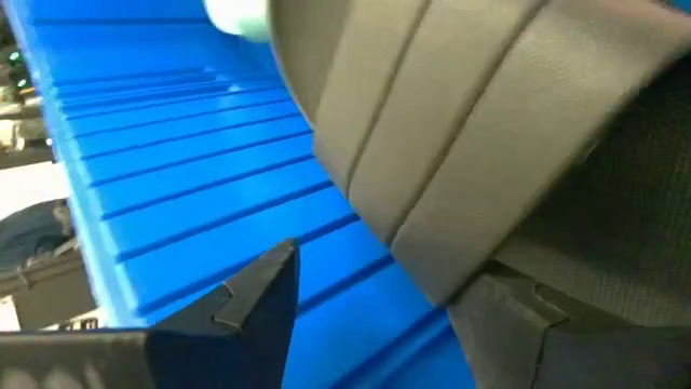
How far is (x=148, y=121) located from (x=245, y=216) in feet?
0.415

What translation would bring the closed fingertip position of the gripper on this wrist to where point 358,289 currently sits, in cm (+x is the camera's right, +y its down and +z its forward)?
(-0.5, 2.0, 3.1)

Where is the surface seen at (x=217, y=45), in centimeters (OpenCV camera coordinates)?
(-13.4, -15.5, 37.0)

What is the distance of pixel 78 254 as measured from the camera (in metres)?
0.587

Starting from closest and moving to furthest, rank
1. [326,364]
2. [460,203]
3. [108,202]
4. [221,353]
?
1. [221,353]
2. [460,203]
3. [326,364]
4. [108,202]

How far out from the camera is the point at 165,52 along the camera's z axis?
0.337 metres

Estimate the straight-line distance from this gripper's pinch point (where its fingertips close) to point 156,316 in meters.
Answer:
0.081

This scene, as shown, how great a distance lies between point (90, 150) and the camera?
0.201 metres

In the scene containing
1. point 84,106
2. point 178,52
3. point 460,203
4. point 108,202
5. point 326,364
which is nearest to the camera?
point 460,203

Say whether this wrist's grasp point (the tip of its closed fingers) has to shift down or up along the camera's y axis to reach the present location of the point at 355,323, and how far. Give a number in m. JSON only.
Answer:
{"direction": "down", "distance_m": 0.029}

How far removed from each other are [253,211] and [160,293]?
0.057 meters

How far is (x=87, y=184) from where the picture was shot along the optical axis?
0.177 meters

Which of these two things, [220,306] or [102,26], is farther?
[102,26]

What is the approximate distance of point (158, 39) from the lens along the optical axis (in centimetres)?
34.2

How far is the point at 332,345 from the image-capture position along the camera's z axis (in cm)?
12.0

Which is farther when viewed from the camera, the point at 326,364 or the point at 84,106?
the point at 84,106

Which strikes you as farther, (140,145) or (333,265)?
(140,145)

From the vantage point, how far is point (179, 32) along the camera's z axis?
357 millimetres

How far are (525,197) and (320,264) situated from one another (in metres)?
0.096

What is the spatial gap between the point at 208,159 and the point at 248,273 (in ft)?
0.483

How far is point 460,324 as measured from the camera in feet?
0.300

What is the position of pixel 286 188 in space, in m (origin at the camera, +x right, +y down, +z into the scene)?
(-0.031, -0.002, 0.190)

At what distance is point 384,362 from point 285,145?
0.490 ft

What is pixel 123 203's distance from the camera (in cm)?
16.7

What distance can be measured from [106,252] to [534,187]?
0.156m

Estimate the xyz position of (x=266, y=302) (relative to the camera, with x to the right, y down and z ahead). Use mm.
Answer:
(-15, 21, 68)

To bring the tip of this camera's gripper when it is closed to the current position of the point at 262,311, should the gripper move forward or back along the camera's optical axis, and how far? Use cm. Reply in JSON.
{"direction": "back", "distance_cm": 4.4}
